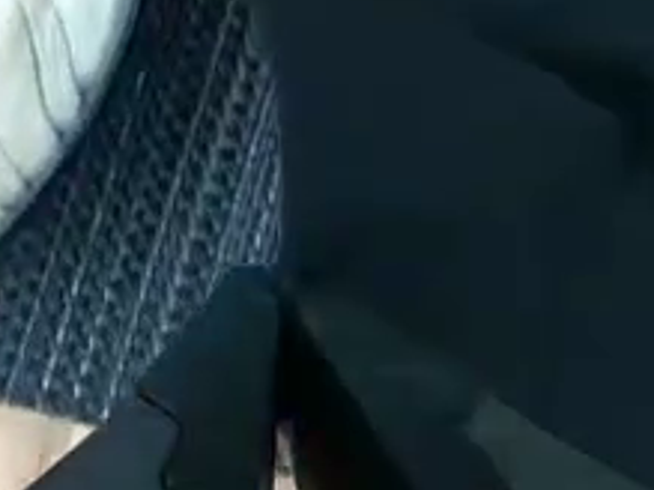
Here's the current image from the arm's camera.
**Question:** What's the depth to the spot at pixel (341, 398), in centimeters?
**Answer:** 8.0 cm

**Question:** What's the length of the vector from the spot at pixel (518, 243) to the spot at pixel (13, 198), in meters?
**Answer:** 0.118 m

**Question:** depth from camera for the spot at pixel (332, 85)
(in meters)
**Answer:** 0.214 m

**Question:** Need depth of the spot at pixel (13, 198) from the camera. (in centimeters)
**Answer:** 17.8 cm

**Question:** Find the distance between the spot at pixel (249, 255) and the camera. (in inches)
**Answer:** 8.5 in

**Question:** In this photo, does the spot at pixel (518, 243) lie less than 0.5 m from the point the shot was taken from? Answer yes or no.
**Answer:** yes

